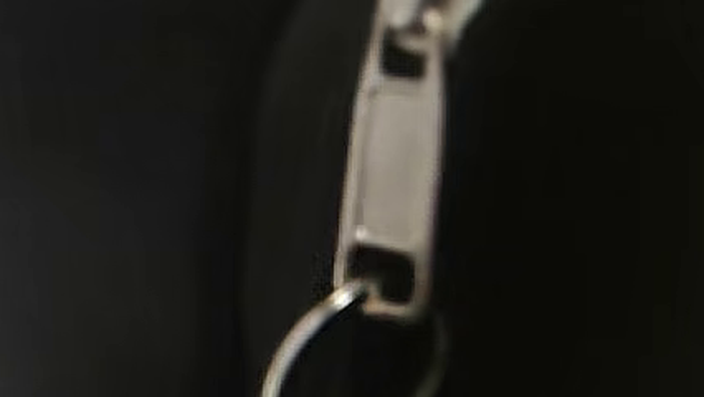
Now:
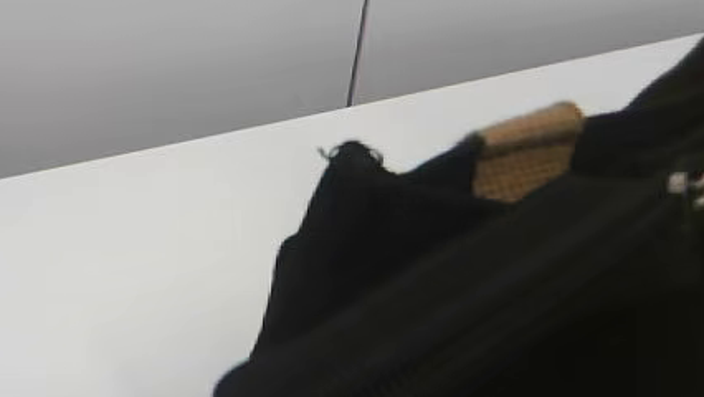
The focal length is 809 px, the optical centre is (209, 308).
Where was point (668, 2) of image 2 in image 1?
out of view
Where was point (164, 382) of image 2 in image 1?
out of view
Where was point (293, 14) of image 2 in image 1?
out of view
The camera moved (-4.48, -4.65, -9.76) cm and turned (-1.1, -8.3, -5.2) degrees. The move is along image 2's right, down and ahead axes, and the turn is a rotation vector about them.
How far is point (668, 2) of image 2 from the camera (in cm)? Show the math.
Same point in image 1: out of view, so can't triangulate
Depth ~ 73.4 cm
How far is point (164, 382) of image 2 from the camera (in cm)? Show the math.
Same point in image 1: out of view, so can't triangulate
Depth ~ 38.4 cm
